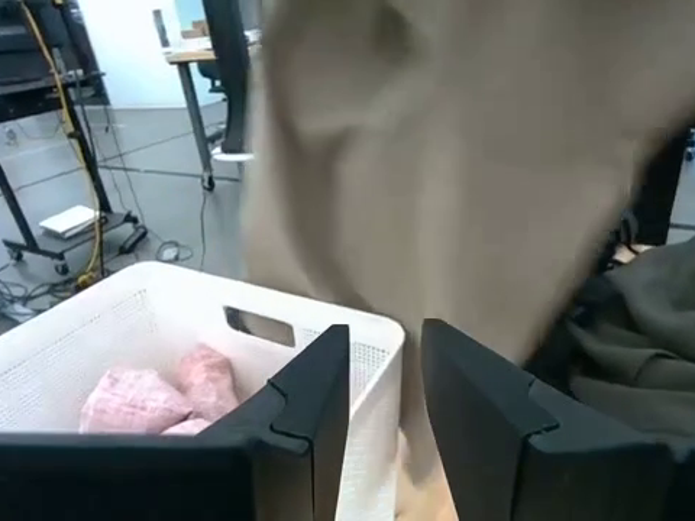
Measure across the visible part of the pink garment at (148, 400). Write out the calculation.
Real size ≈ 7.2 cm
Edge pixels: (88, 399), (190, 402)
Size in pixels = √((190 − 88)² + (402 − 399)²) = 102 px
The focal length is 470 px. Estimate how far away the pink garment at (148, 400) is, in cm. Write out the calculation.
Distance from the camera = focal length × real size / size in pixels = 470 × 7.2 / 102 = 33.2 cm
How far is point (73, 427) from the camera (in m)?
0.42
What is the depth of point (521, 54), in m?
0.25
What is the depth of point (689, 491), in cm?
3.5
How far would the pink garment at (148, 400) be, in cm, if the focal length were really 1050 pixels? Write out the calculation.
Distance from the camera = focal length × real size / size in pixels = 1050 × 7.2 / 102 = 74.1 cm
